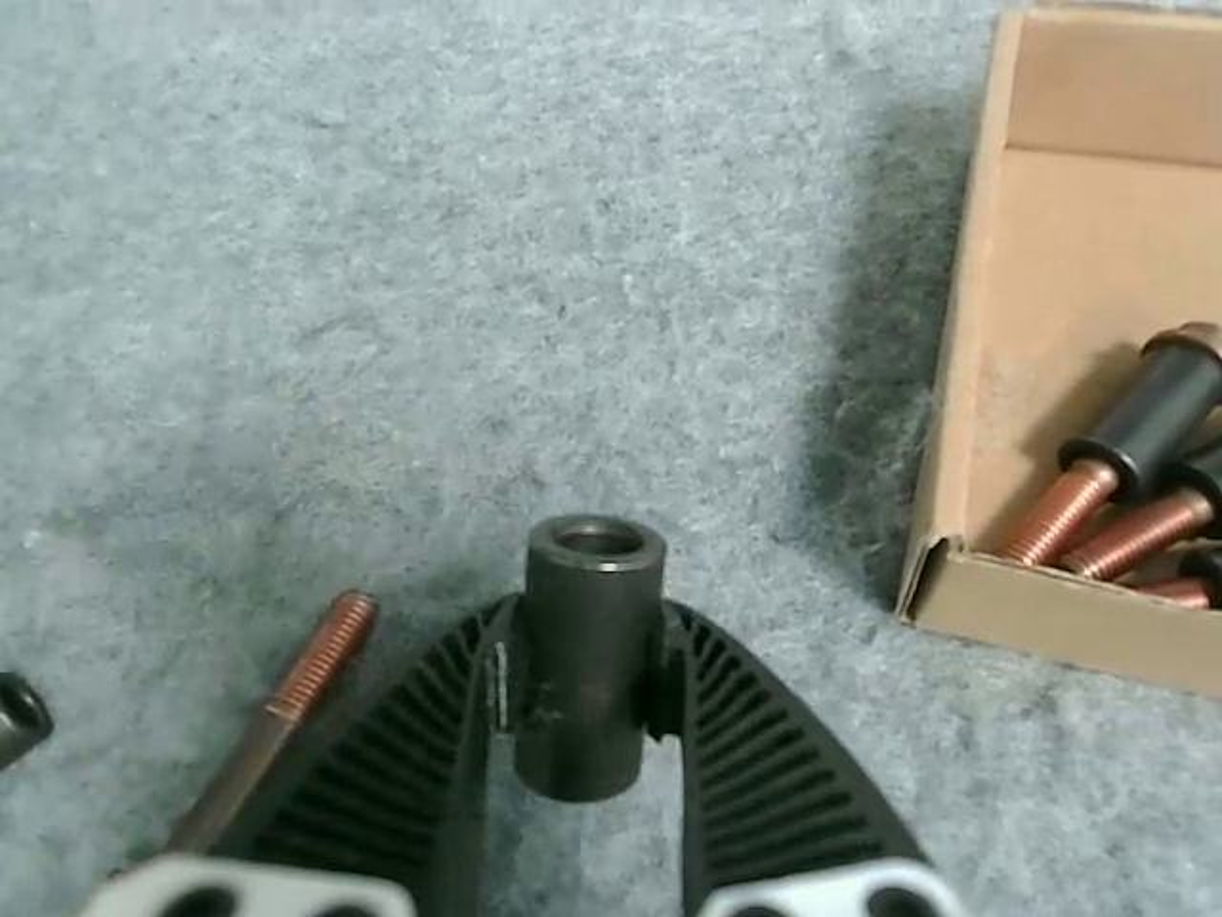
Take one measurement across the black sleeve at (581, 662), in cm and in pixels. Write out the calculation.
Actual span ≈ 4.1 cm
Opposite edges: (558, 798), (606, 516)
Span in pixels = √((606 - 558)² + (798 - 516)²) = 286 px
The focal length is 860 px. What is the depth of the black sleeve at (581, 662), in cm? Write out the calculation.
Depth = focal length · actual span / span in pixels = 860 · 4.1 / 286 = 12.3 cm
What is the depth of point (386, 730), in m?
0.10
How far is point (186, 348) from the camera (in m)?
0.23
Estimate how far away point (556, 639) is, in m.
0.12
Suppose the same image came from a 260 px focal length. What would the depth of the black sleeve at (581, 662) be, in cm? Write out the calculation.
Depth = focal length · actual span / span in pixels = 260 · 4.1 / 286 = 3.7 cm
